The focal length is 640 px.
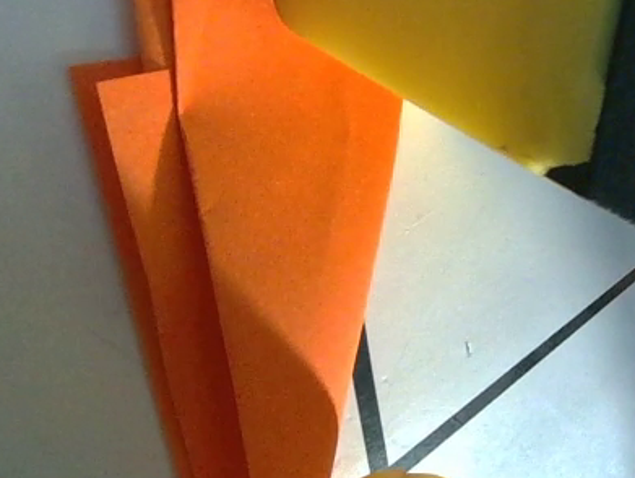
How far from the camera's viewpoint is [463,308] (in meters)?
0.110

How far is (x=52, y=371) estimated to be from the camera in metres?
0.067

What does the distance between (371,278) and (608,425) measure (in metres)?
0.108

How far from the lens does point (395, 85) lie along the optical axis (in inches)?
2.44

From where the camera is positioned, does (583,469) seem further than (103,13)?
Yes

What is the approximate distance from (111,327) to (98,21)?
1.20 inches

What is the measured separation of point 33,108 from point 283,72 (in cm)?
2.7

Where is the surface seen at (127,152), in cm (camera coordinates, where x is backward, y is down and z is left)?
(-6.7, -0.9, 1.9)

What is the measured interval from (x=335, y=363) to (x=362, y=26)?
4.7 centimetres

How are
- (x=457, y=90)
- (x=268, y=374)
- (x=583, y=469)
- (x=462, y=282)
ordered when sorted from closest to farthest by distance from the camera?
1. (x=457, y=90)
2. (x=268, y=374)
3. (x=462, y=282)
4. (x=583, y=469)

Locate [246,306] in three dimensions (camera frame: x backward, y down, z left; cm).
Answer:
(-7.9, 0.8, 0.8)

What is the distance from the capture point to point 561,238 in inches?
4.99

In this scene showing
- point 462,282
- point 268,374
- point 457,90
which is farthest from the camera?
point 462,282

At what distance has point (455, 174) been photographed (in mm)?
102

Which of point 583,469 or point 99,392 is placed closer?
point 99,392

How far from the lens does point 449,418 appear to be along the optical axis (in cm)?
11.3

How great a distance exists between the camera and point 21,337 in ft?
0.213

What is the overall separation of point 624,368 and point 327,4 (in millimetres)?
137

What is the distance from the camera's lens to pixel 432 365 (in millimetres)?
107

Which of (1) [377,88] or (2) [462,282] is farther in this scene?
(2) [462,282]

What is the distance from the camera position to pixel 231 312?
0.256 ft

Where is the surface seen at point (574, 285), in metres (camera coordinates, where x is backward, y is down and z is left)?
(-0.134, 0.010, -0.056)
